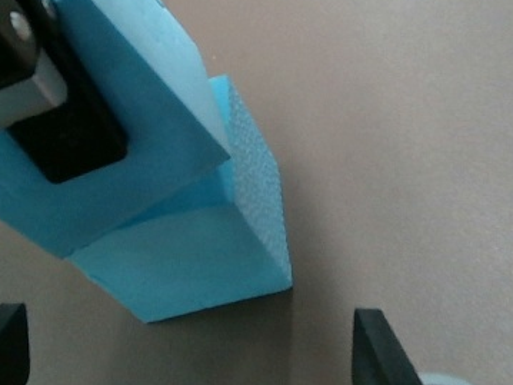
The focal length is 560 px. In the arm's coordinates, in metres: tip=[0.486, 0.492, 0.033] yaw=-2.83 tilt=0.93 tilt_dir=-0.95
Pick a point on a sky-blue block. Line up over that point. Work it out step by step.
Sky-blue block: pixel (207, 248)
Going straight down, the gripper lands at: (195, 319)
Error right in the image: about 0.002 m
Error up in the image: about 0.026 m
Image right, in the arm's axes = (cos(yaw), sin(yaw)) = (cos(-2.83), sin(-2.83)) = (-0.952, -0.307)
Image up, in the arm's axes = (-sin(yaw), cos(yaw)) = (0.307, -0.952)
Move = error right * image right + error up * image up = 0.002 * (-0.952, -0.307) + 0.026 * (0.307, -0.952) = (0.006, -0.025) m
New position = tip + move = (0.486, 0.492) + (0.006, -0.025) = (0.492, 0.467) m
Length of the move = sqrt(0.006^2 + (-0.025)^2) = 0.026 m
Already lined up (within 0.02 m)? 0.026 >= 0.02, so no
